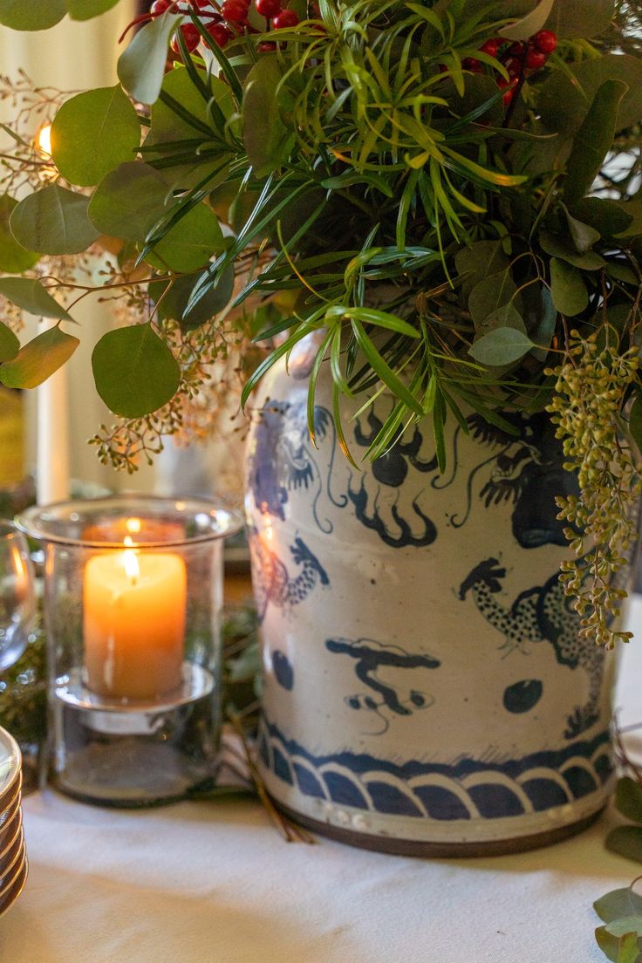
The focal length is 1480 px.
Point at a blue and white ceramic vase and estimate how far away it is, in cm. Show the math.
Pixel: (420, 633)
Endpoints: (304, 344), (496, 850)
Size in the image = √((496 - 304)² + (850 - 344)²) = 541 px
Actual size ≈ 34.8 cm
Distance from the camera = focal length · actual size / size in the image = 1480 · 34.8 / 541 = 95.2 cm
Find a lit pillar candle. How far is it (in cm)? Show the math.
Pixel: (135, 624)
Endpoints: (131, 697), (135, 551)
Size in the image = √((135 - 131)² + (697 - 551)²) = 146 px
Actual size ≈ 10.2 cm
Distance from the camera = focal length · actual size / size in the image = 1480 · 10.2 / 146 = 103.4 cm
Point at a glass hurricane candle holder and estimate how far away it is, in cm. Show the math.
Pixel: (133, 644)
Endpoints: (133, 496), (133, 805)
Size in the image = 805 - 496 = 309 px
Actual size ≈ 21.8 cm
Distance from the camera = focal length · actual size / size in the image = 1480 · 21.8 / 309 = 104.4 cm
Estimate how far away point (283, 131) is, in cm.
79.4
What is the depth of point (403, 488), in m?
0.916
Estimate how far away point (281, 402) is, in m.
0.959
